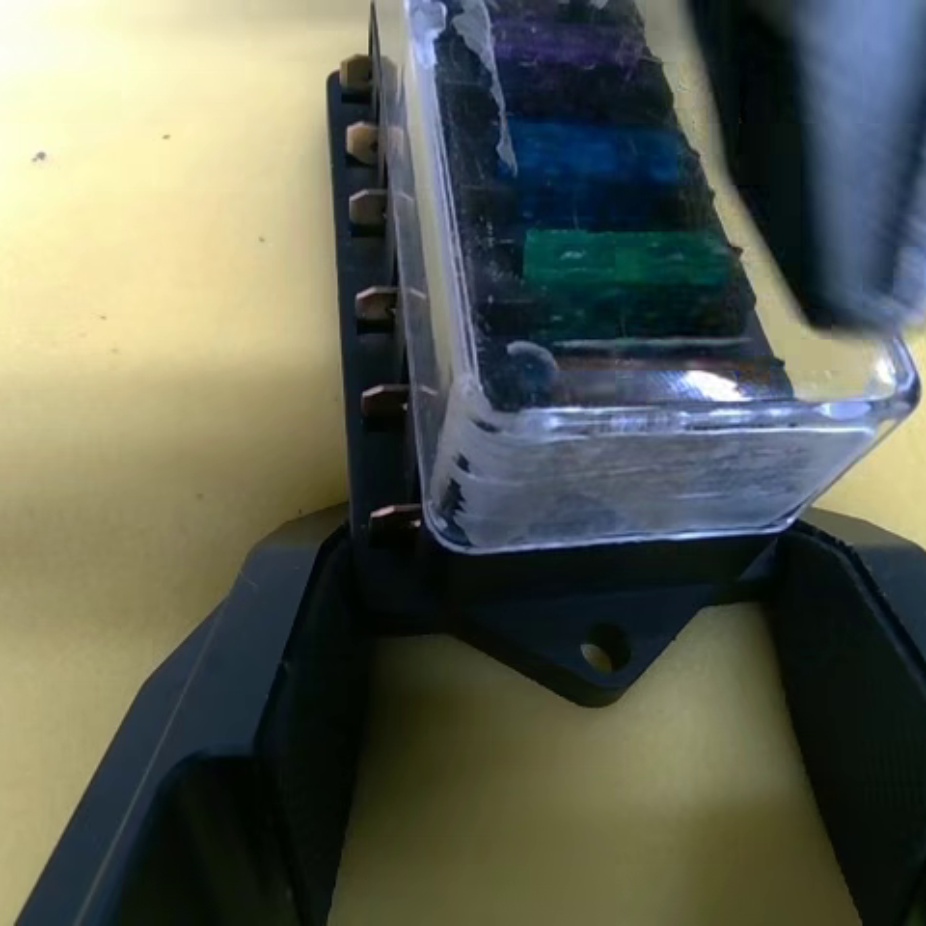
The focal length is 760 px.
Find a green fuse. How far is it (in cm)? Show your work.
Pixel: (618, 259)
Edge pixels: (525, 258), (734, 260)
Span in pixels = √((734 - 525)² + (260 - 258)²) = 209 px
True span ≈ 1.9 cm
Depth = focal length × true span / span in pixels = 760 × 1.9 / 209 = 6.9 cm
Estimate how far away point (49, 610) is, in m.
0.09
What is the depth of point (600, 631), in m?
0.08
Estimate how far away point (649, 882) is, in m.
0.08
